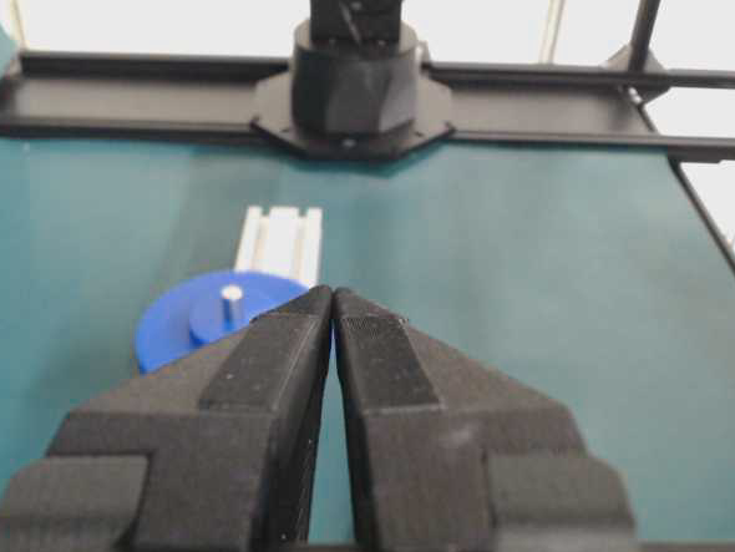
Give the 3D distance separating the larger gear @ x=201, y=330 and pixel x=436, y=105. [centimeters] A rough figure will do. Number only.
45
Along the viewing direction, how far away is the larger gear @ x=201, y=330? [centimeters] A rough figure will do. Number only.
46
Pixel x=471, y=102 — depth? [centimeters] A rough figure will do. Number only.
88
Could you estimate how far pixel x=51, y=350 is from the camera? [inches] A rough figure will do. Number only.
21
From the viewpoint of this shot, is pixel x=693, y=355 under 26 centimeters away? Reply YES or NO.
NO
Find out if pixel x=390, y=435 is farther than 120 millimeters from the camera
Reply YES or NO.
NO
